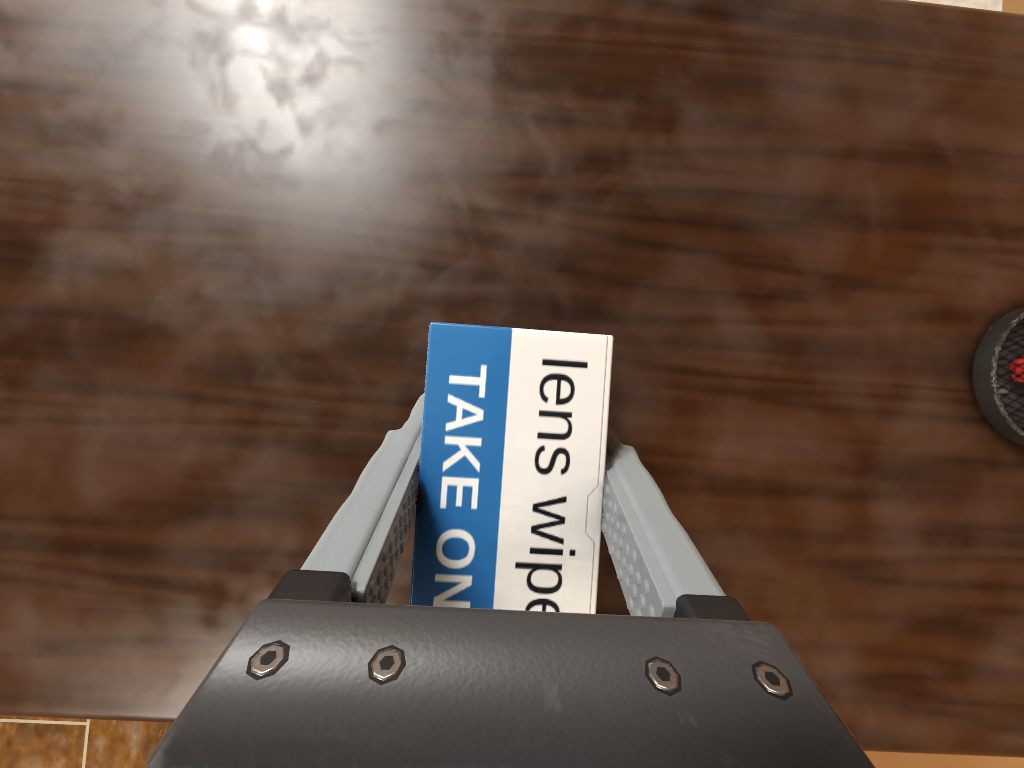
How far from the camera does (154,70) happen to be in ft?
0.65

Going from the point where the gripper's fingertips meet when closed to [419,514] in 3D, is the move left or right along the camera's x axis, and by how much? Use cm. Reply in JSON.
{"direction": "left", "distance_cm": 2.7}

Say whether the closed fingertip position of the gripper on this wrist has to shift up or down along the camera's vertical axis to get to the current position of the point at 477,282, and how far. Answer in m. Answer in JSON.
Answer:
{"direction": "up", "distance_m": 0.069}

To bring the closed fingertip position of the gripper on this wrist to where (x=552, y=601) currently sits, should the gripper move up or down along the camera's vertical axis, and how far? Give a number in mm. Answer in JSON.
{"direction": "down", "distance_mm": 52}

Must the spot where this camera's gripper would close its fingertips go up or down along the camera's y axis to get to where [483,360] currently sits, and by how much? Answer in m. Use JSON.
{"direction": "up", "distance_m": 0.021}

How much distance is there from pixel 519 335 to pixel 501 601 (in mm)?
80

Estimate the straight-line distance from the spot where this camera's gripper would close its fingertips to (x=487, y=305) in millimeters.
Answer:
68

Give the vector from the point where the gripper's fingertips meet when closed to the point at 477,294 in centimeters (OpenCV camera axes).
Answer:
(-1.8, -6.3, 3.5)

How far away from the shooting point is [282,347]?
0.20m

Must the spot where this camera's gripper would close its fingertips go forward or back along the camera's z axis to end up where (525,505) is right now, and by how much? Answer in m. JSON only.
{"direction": "back", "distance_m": 0.056}

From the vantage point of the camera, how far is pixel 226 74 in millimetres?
200

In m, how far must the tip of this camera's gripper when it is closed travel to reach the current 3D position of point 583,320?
0.07

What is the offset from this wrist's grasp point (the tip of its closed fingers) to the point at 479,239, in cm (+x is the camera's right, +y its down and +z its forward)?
(-1.7, -9.3, 3.5)

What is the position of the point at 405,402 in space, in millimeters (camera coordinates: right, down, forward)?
(-58, 10, 199)

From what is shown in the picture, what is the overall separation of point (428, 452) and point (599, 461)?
52 mm

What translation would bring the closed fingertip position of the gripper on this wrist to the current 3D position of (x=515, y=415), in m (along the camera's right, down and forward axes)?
(0.002, -0.004, -0.056)

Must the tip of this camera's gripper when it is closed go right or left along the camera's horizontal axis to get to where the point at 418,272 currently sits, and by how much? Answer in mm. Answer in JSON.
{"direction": "left", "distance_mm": 50}

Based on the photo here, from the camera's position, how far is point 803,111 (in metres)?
0.21

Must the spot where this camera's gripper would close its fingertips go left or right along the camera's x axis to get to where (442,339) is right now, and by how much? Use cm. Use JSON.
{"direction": "left", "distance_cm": 2.0}

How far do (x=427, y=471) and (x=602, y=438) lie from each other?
54 mm
